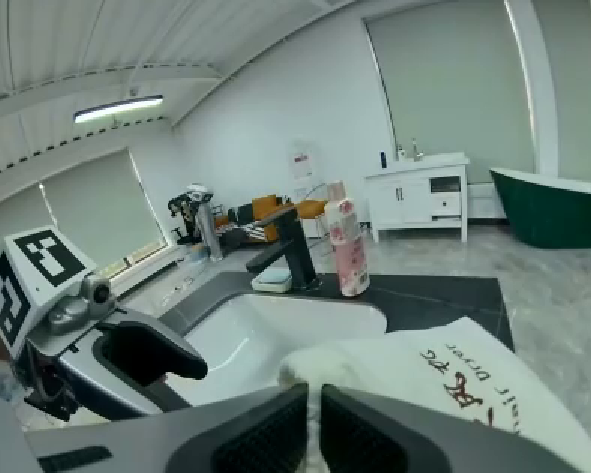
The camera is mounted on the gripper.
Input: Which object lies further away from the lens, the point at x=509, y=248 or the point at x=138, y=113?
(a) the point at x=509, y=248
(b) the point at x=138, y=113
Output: b
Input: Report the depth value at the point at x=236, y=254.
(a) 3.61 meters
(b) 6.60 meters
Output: a
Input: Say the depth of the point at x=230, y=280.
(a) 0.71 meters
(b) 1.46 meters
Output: a
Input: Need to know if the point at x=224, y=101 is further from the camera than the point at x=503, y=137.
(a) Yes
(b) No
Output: a
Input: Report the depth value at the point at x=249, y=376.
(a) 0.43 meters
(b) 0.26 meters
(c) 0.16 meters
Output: a
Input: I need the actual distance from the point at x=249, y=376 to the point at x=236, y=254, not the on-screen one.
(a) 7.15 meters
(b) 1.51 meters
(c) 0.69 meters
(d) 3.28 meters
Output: d
